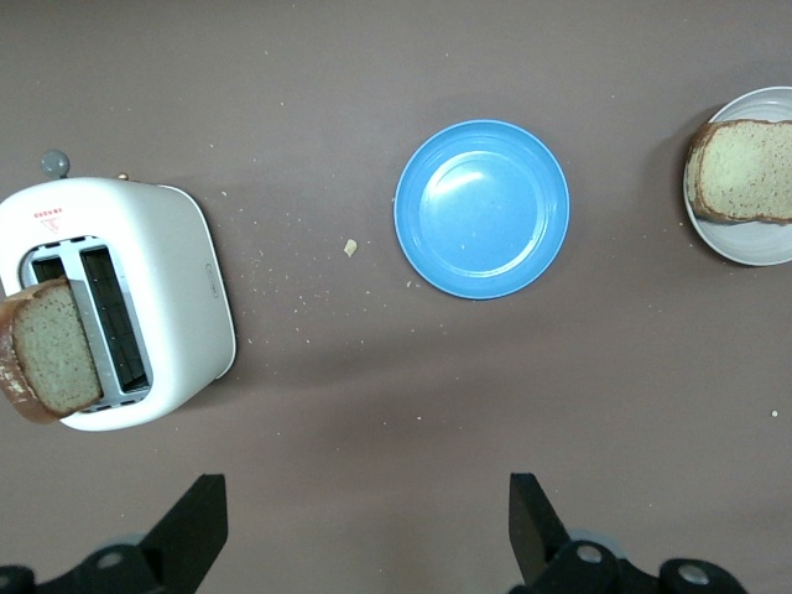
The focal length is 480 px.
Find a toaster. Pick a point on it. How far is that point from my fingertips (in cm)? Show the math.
Where the fingertips would meet: pixel (369, 483), depth ≈ 16.4 cm
Toaster: pixel (130, 241), depth ≈ 40.2 cm
Ahead = object depth − fingertip depth = 40.2 − 16.4 = 23.8 cm
Right of the fingertips ≈ -21.7 cm
Down from the fingertips ≈ -11.3 cm
Total distance = √(ahead² + right² + down²) = √(23.8² + (-21.7)² + (-11.3)²) = 34.1 cm
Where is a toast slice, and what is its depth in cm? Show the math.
Location: (47, 370)
Edges: (21, 291), (60, 417)
Apparent size = √((60 − 21)² + (417 − 291)²) = 132 px
Real size ≈ 10.2 cm
Distance = focal length × real size ÷ apparent size = 480 × 10.2 ÷ 132 = 37.1 cm
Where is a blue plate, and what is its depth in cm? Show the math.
Location: (483, 194)
Edges: (419, 272), (545, 146)
Apparent size = √((545 − 419)² + (272 − 146)²) = 178 px
Real size ≈ 19.8 cm
Distance = focal length × real size ÷ apparent size = 480 × 19.8 ÷ 178 = 53.4 cm
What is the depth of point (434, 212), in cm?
55.2
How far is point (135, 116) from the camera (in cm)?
53.9
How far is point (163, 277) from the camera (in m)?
0.423
